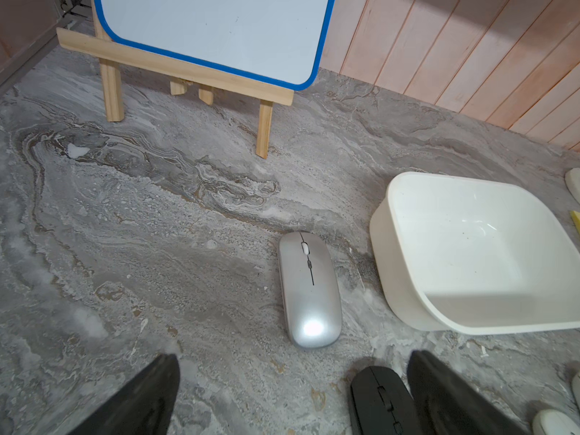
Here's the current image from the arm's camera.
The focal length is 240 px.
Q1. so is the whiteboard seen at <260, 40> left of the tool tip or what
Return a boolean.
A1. true

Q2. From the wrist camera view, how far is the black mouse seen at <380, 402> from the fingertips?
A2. roughly 15.4 centimetres

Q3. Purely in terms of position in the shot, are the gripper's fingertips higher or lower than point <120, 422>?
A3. higher

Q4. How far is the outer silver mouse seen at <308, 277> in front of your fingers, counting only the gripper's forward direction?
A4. roughly 12.3 centimetres

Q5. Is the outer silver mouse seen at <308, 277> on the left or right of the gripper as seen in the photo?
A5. right

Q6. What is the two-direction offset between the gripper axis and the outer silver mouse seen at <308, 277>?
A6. right: 1.4 centimetres and down: 6.1 centimetres

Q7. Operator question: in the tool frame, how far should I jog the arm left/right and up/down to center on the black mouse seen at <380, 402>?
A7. right: 7.1 centimetres and down: 12.6 centimetres

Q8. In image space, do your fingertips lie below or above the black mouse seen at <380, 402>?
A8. above

